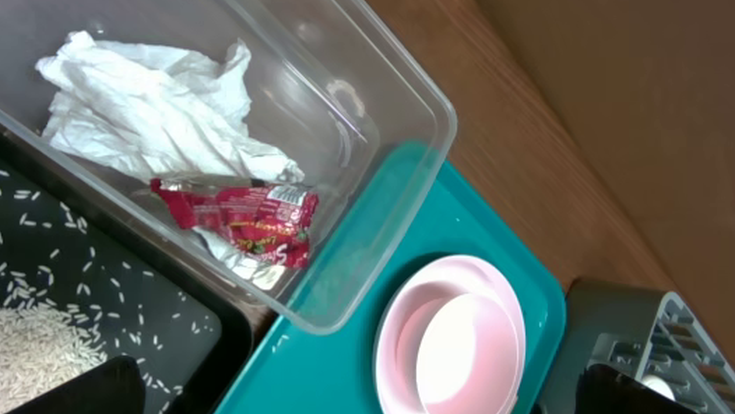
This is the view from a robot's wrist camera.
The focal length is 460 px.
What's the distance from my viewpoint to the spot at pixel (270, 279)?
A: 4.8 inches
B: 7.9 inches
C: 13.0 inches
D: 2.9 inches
C: 13.0 inches
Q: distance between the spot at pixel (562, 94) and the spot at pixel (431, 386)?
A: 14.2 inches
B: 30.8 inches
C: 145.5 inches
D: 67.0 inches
A: 14.2 inches
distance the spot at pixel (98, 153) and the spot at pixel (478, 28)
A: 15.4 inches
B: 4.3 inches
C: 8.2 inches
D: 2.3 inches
A: 15.4 inches
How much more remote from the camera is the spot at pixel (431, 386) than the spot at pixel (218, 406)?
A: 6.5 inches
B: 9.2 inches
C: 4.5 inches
C: 4.5 inches
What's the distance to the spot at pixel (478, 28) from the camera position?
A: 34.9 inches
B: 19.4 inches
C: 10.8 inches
B: 19.4 inches
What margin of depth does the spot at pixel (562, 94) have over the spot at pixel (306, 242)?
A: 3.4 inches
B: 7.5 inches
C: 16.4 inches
B: 7.5 inches
